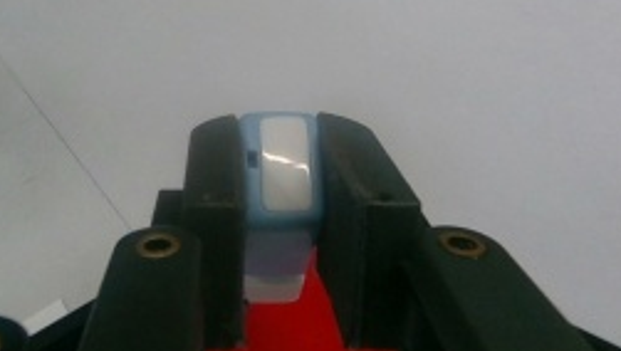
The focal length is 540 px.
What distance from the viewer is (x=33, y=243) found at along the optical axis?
0.651 ft

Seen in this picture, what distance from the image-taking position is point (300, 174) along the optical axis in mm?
92

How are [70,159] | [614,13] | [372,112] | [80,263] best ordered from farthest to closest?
[614,13]
[372,112]
[70,159]
[80,263]

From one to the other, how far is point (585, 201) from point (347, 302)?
0.167 meters

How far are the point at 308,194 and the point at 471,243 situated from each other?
0.088 ft

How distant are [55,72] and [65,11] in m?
0.060

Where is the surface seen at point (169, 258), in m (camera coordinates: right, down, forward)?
(-0.018, 0.010, 0.066)

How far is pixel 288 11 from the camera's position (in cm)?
30.0

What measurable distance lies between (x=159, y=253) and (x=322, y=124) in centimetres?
4.1

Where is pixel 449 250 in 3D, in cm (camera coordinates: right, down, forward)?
(1.7, 0.9, 7.3)

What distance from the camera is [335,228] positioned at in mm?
86

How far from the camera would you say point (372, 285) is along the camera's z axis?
7.9 cm

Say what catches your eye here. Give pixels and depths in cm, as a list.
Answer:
- pale blue-and-white stamp-like block [280, 194]: 9.0 cm

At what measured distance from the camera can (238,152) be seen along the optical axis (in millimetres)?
88

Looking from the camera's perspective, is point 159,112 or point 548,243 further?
point 159,112

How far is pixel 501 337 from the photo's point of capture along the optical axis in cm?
5.9

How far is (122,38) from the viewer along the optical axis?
283 millimetres

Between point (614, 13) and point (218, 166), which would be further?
point (614, 13)
